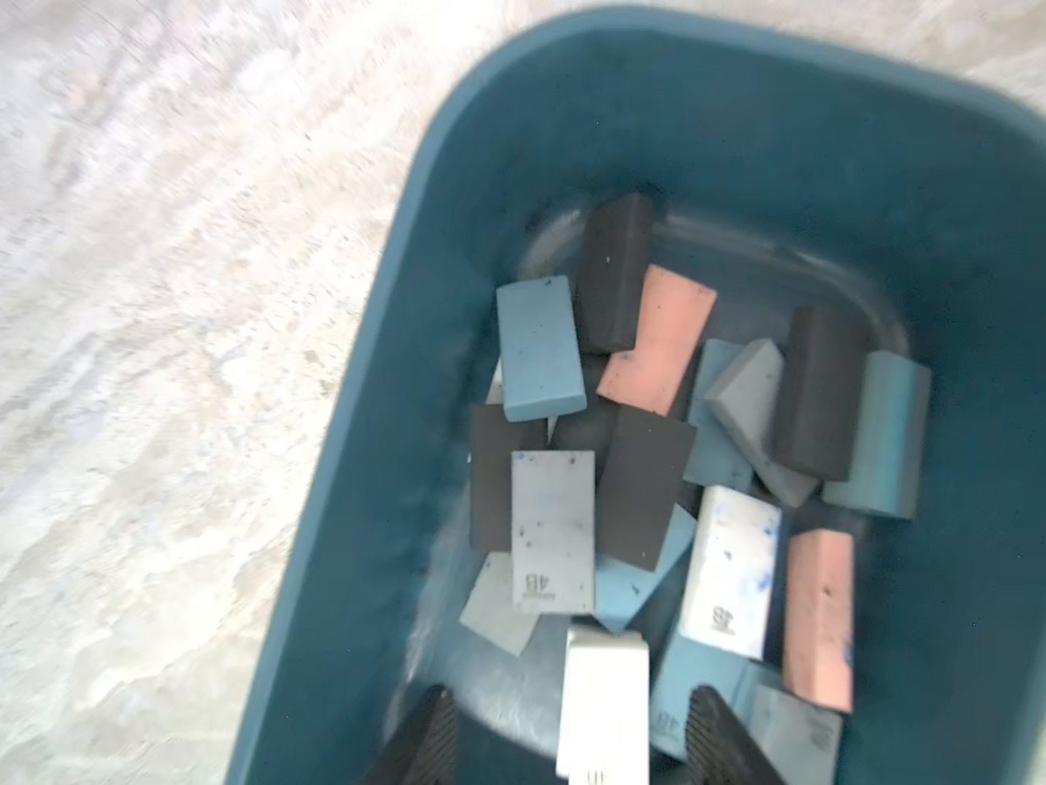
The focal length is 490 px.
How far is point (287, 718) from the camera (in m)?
0.125
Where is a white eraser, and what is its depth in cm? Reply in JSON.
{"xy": [607, 723], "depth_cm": 14.8}
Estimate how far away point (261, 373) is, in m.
0.190
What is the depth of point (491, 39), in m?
0.185
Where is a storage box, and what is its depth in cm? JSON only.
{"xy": [1039, 377], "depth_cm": 11.4}
